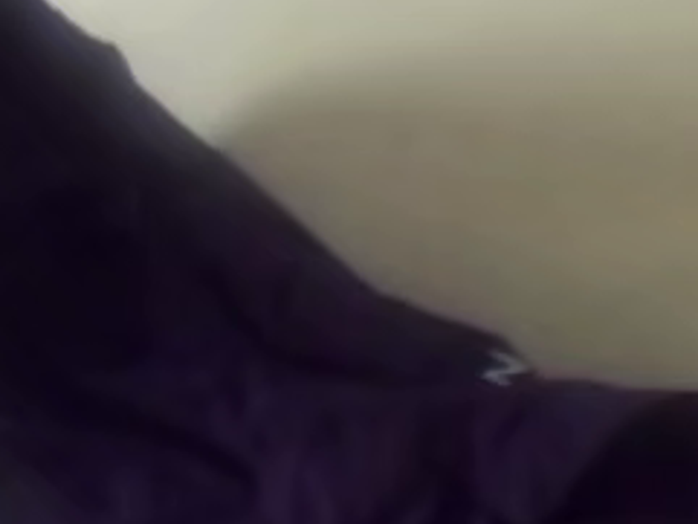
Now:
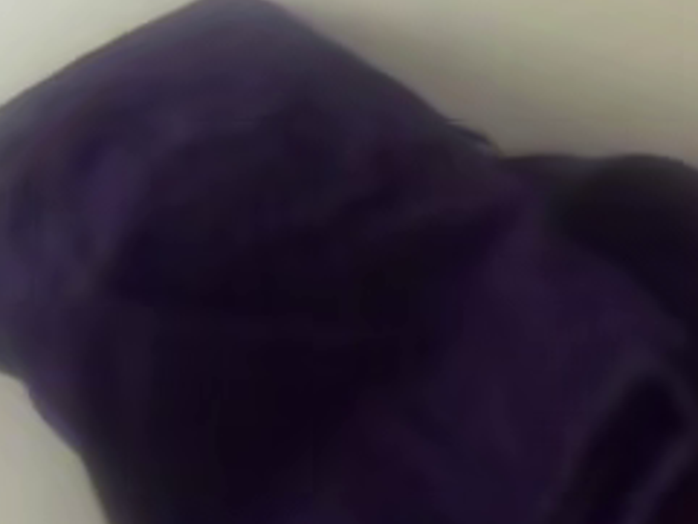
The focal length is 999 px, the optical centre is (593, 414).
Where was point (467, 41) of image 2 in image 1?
[490, 204]
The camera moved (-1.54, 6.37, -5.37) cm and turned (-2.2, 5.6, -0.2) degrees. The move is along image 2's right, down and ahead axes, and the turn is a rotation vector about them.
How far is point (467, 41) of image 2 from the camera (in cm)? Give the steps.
Same point in image 1: (490, 204)
Lens distortion: too large to triangulate
Depth by eye ≈ 36.6 cm
